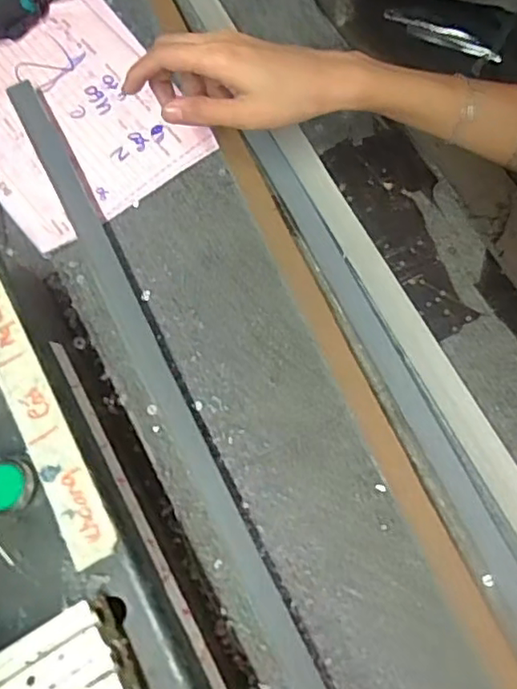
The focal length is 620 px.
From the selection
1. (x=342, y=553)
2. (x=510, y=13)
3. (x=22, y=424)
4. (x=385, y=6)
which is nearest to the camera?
(x=22, y=424)

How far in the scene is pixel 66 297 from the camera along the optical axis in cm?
46.8

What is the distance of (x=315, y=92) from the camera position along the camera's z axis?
380 millimetres

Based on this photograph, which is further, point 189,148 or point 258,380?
point 189,148

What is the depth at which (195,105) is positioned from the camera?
38.8 cm

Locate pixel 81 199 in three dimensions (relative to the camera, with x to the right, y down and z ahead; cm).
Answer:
(-13.4, -11.2, 47.7)

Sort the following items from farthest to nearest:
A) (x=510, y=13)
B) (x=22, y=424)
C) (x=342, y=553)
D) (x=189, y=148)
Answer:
(x=510, y=13) > (x=189, y=148) > (x=342, y=553) > (x=22, y=424)

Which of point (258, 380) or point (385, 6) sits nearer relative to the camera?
point (258, 380)

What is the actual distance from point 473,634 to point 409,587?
1.77 inches

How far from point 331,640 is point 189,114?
0.341 meters

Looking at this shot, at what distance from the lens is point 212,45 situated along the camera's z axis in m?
0.371

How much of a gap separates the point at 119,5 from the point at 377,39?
1089 millimetres

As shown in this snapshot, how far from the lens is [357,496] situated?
0.418 metres

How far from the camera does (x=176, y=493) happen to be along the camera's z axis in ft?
1.403

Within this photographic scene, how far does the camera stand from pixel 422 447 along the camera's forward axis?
1.370ft

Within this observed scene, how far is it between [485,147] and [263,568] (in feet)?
1.054

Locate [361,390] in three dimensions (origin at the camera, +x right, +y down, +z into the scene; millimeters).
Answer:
(72, 31, 433)

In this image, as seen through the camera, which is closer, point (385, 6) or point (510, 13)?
point (510, 13)

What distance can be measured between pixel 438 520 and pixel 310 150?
28.1 cm

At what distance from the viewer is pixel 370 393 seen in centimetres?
43.1

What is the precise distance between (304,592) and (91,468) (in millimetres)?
156

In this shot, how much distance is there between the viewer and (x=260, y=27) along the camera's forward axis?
0.506 meters

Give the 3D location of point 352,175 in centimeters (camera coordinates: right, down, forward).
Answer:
(7.4, -13.4, 47.1)
